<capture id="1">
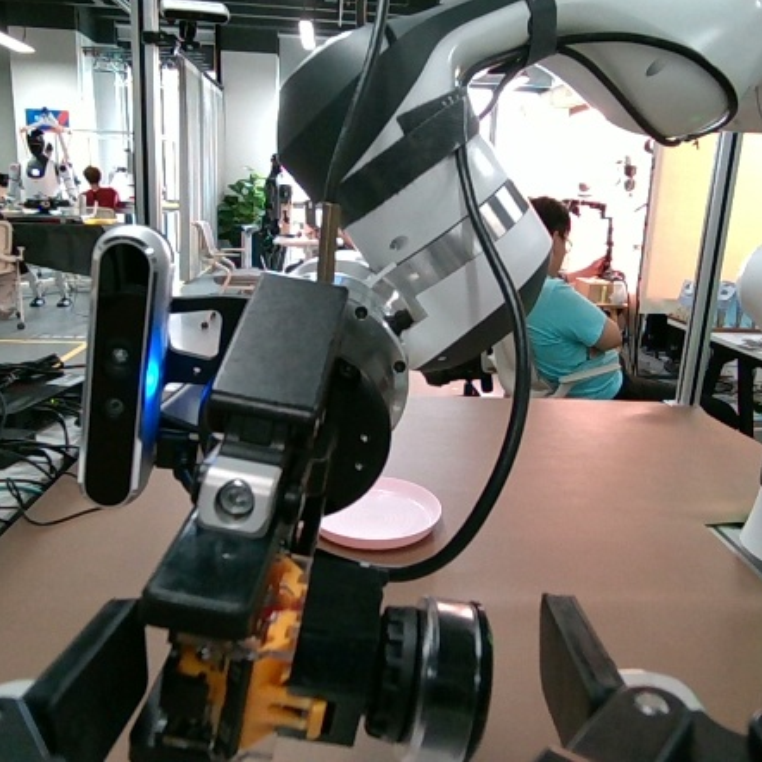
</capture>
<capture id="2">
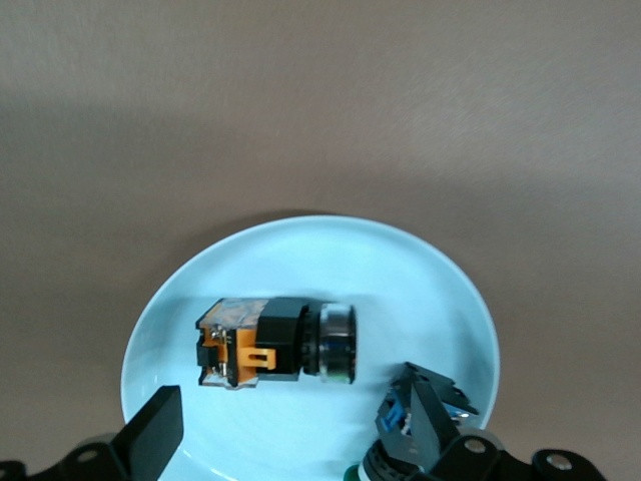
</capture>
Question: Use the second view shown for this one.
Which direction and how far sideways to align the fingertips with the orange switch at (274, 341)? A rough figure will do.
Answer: left: 1 centimeter

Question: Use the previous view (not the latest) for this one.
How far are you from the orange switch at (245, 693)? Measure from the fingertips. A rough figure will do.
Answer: 3 centimeters

